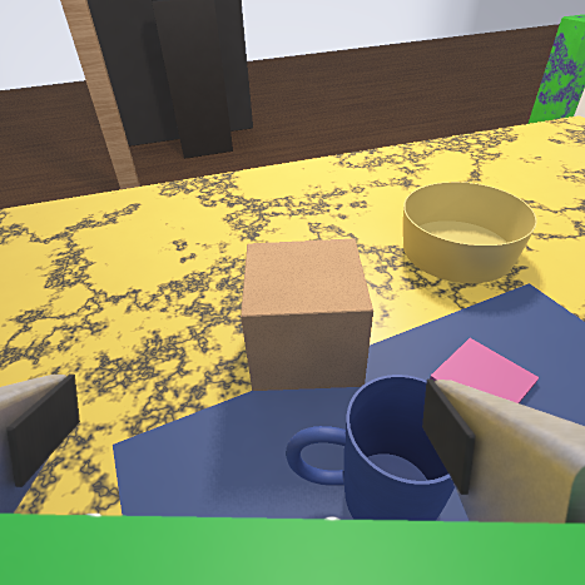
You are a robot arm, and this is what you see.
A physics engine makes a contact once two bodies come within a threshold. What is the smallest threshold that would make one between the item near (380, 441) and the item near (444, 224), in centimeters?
22.6 centimeters
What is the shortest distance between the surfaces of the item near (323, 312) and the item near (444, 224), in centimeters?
11.0 centimeters
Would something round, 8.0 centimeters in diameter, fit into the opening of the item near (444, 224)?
Yes
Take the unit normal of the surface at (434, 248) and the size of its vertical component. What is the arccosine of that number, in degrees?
84 degrees
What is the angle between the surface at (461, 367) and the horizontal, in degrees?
0 degrees
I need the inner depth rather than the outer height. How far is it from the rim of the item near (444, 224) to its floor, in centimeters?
5.5 centimeters
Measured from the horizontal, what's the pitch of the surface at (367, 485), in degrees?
89 degrees
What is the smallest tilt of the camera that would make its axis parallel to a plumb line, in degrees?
49 degrees
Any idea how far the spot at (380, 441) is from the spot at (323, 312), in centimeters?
10.8 centimeters
